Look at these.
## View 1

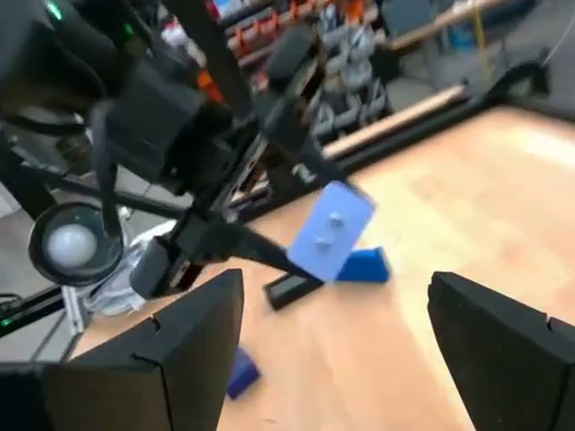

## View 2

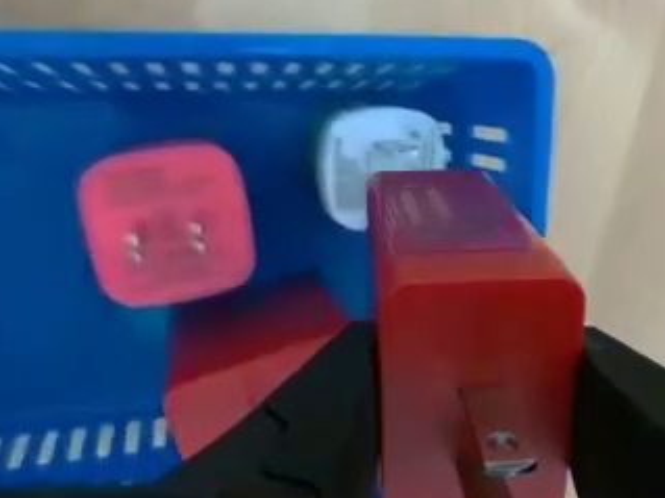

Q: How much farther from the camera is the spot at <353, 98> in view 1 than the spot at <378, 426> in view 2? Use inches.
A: 81.7 inches.
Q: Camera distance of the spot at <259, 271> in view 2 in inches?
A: Roughly 7.7 inches.
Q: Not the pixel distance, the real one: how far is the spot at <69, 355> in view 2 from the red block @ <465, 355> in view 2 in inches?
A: Roughly 5.3 inches.
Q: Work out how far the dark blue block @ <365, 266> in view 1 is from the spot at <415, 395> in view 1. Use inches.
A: Roughly 5.5 inches.
